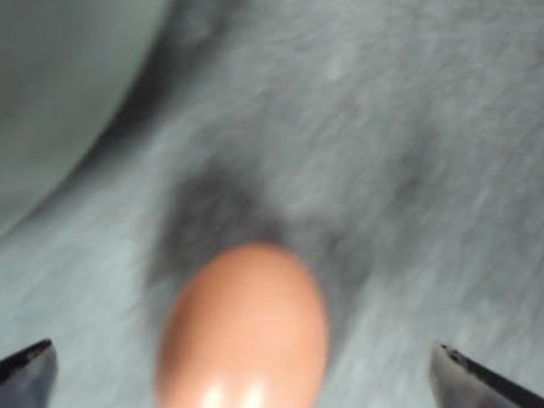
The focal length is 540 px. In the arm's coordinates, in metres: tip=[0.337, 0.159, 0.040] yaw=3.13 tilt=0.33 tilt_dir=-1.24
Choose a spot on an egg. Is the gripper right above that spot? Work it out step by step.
Egg: at (241, 361)
Spot straight below the gripper: (254, 355)
Error right in the picture ≈ -0.002 m
Error up in the picture ≈ 0.001 m
Picture right, in the arm's axes = (cos(yaw), sin(yaw)) = (cos(3.13), sin(3.13)) = (-1.000, 0.012)
Picture up, in the arm's axes = (-sin(yaw), cos(yaw)) = (-0.012, -1.000)
Move = error right · picture right + error up · picture up = -0.002 · (-1.000, 0.012) + 0.001 · (-0.012, -1.000) = (0.002, -0.001) m
Goal = tip + move = (0.337, 0.159) + (0.002, -0.001) = (0.339, 0.158) m
Length of the move = √(0.002² + (-0.001)²) = 0.002 m
Lined up (within 0.02 m)? 0.002 < 0.02, so yes
